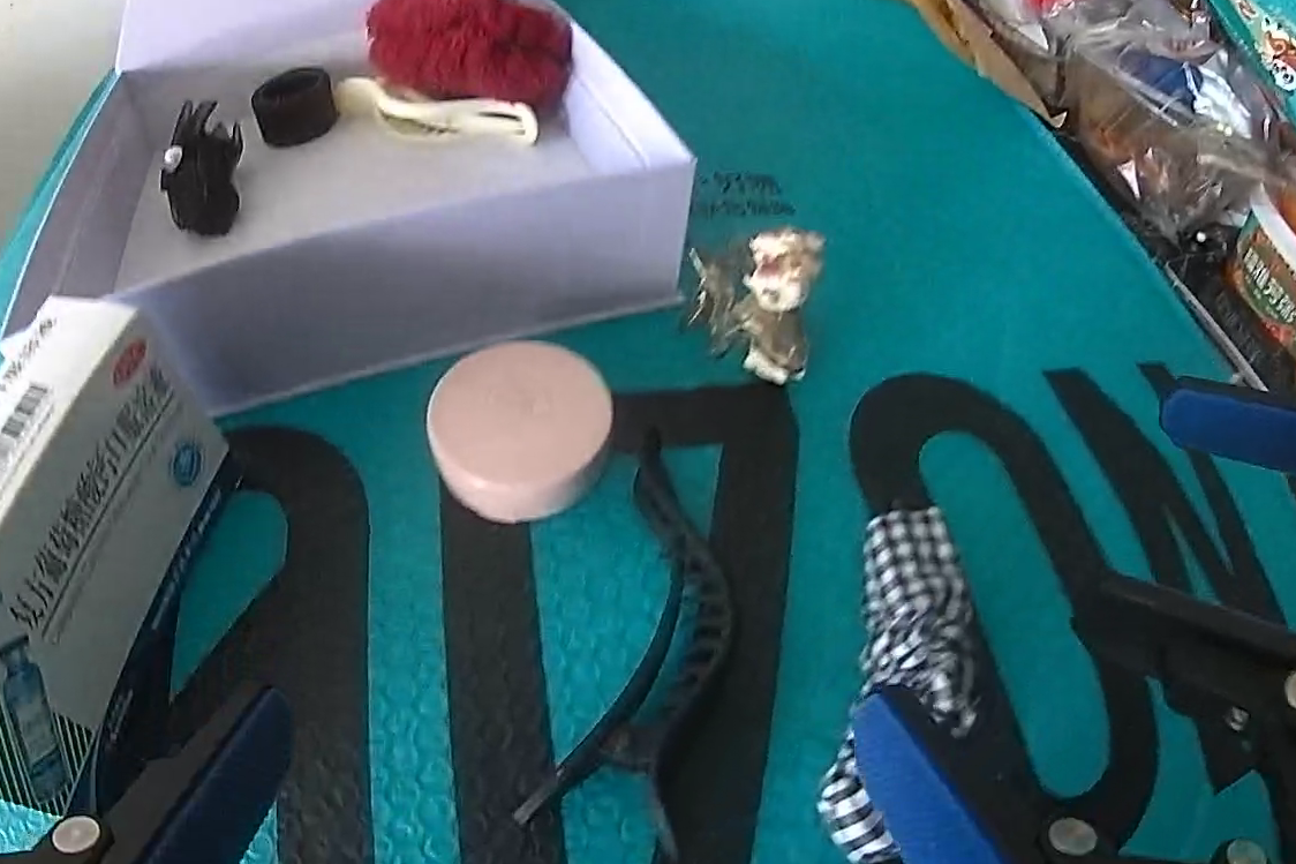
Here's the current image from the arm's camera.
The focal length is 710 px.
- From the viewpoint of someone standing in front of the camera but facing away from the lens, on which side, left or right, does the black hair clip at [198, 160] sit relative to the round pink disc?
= left
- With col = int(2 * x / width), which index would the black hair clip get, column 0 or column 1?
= column 0
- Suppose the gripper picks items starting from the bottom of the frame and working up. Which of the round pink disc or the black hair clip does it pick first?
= the round pink disc
